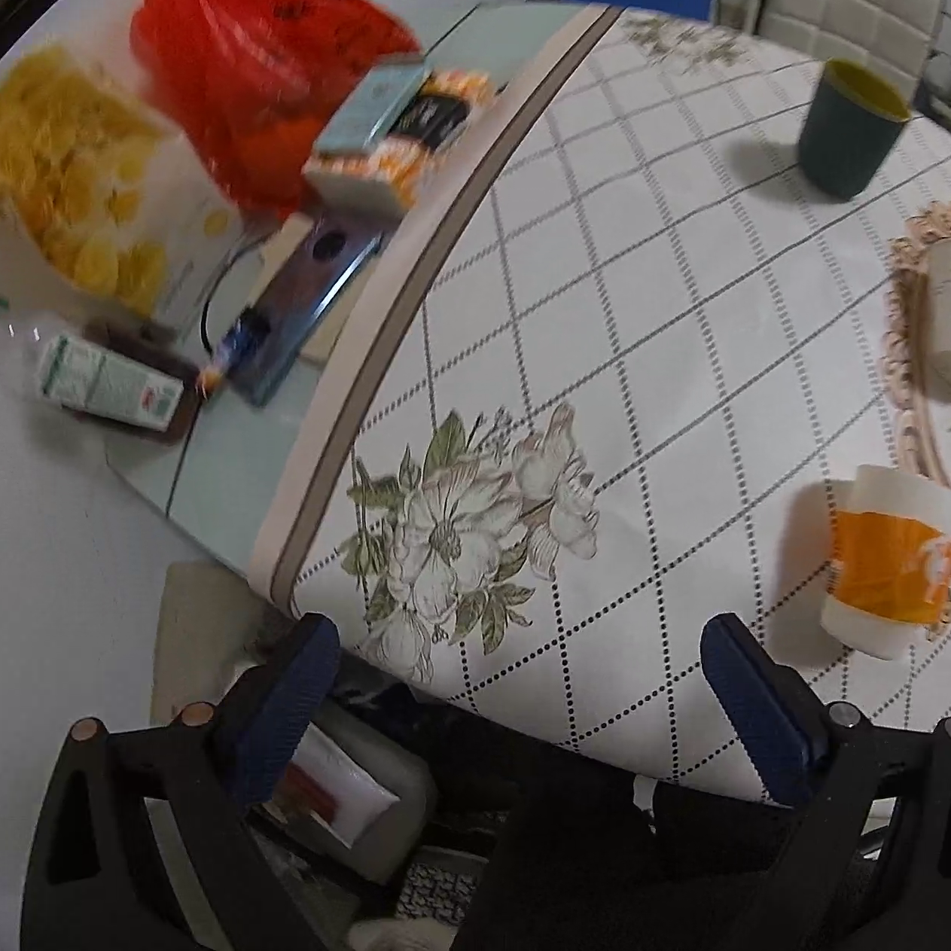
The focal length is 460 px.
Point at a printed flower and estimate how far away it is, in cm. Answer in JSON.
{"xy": [550, 466], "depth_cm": 26.3}
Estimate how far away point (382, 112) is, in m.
0.244
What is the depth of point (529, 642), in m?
0.253
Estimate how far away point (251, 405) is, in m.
0.309
